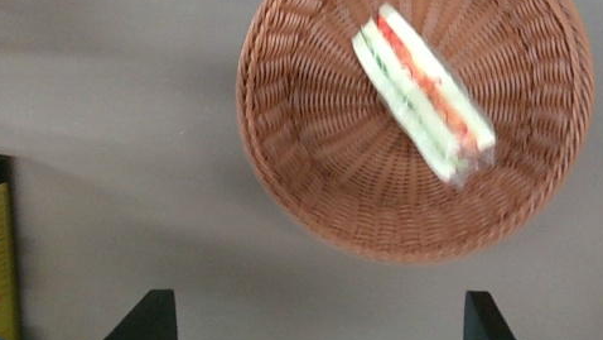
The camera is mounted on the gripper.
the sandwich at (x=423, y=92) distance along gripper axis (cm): 20.7
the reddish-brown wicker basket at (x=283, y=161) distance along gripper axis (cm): 28.1
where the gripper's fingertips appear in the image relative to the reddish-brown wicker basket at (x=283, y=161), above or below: below
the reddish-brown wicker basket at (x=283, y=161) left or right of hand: left
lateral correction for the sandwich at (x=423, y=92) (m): right by 0.059
